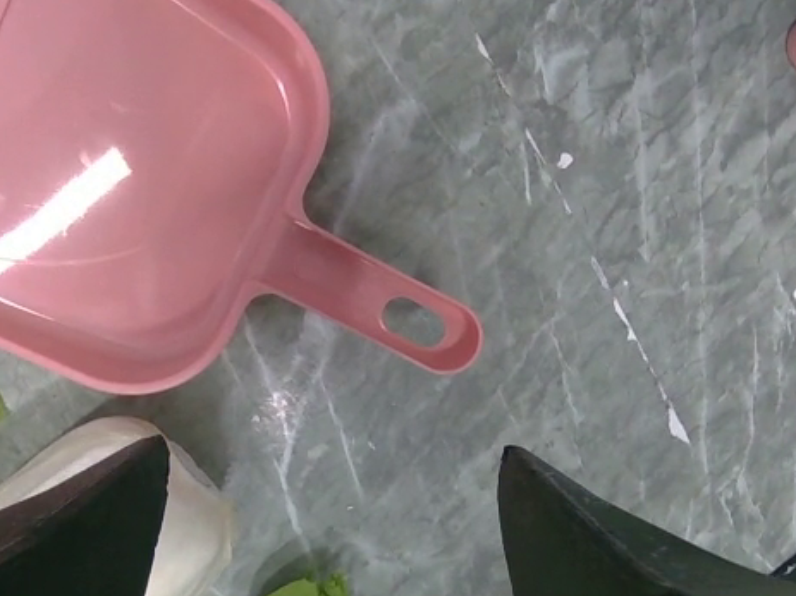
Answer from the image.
Stitching this image onto the left end of a panorama, would the dustpan sit nearer the stitch line than the far edge? Answer: no
Moving the dustpan away from the photo's centre by pushing: which side is the pusher on, right or left? Answer: right
